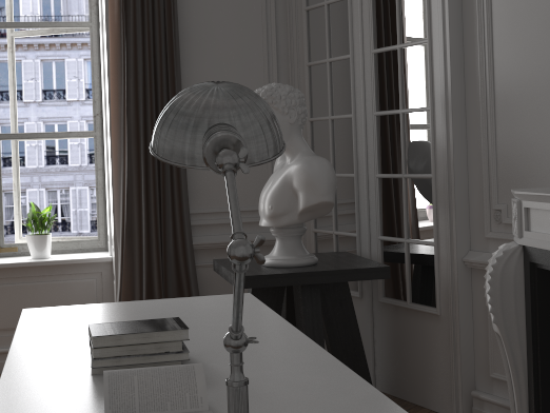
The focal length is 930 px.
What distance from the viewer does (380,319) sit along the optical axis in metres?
5.06

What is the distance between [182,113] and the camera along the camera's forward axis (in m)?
1.46

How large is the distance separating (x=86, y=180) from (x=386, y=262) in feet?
15.6

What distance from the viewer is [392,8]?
478 cm

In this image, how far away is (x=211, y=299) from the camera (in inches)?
145

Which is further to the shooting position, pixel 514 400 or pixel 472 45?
pixel 472 45

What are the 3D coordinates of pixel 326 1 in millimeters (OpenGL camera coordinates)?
(295, 1183, -5323)

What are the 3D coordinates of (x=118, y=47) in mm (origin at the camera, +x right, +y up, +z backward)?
(-927, 940, -5484)

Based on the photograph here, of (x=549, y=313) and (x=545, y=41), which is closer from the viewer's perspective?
(x=549, y=313)

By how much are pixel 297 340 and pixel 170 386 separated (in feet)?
2.68

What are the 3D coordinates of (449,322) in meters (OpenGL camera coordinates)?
(0.84, -0.56, -4.51)

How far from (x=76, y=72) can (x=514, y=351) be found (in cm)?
643

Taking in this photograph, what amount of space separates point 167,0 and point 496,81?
2215 mm

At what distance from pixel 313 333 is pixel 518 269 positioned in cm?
132

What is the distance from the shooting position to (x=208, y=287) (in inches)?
228

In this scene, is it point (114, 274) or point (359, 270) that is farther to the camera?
point (114, 274)

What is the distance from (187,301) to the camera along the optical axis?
3662 millimetres

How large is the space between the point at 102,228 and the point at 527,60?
10.8 ft

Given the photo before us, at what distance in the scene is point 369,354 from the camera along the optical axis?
5.18 meters

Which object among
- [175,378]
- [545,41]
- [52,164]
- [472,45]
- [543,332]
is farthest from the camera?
[52,164]

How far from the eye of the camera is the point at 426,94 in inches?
180

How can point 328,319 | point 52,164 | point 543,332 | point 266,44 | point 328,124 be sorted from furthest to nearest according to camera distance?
point 52,164 → point 266,44 → point 328,124 → point 328,319 → point 543,332

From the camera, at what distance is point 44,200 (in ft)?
29.5
